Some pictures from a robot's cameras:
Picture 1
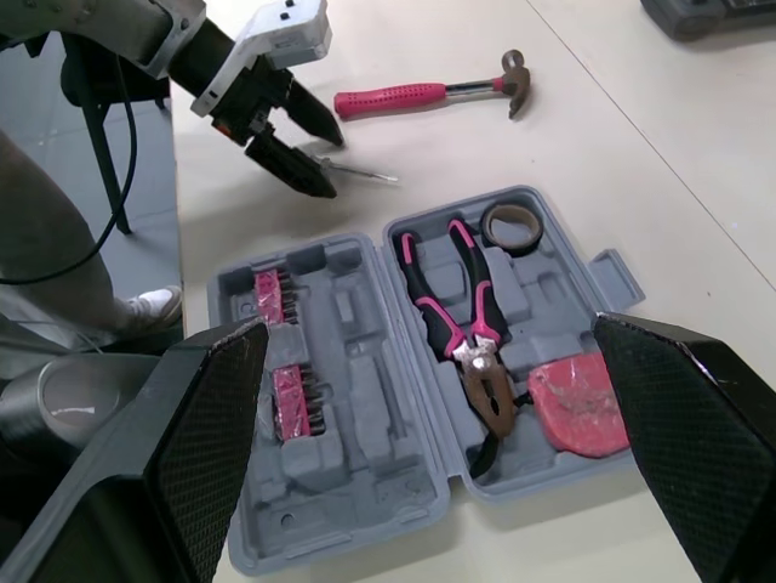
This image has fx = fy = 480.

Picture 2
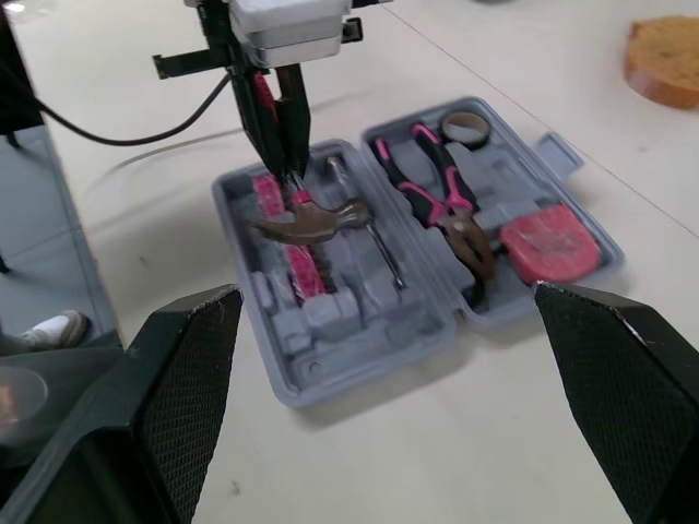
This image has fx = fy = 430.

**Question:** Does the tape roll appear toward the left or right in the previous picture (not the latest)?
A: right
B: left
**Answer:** A: right

